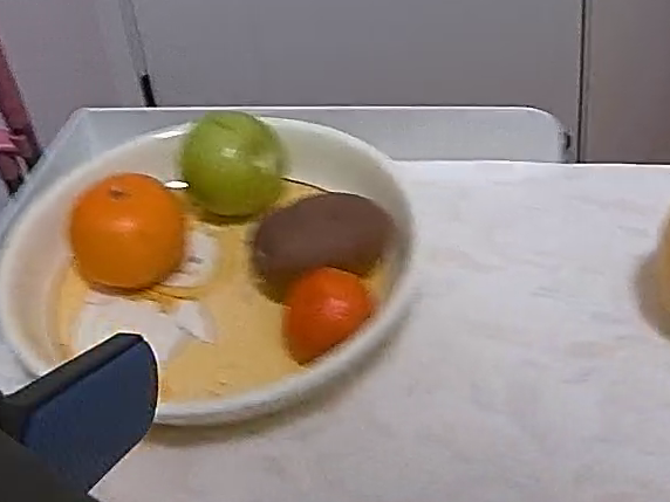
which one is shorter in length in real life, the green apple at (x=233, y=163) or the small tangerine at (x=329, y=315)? The small tangerine
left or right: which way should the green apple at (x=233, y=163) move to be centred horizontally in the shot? Right
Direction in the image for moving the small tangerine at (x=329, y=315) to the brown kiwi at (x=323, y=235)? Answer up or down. Up
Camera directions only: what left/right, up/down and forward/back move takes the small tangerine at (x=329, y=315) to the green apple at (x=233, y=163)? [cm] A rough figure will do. 6 centimeters left, 6 centimeters up, 7 centimeters forward
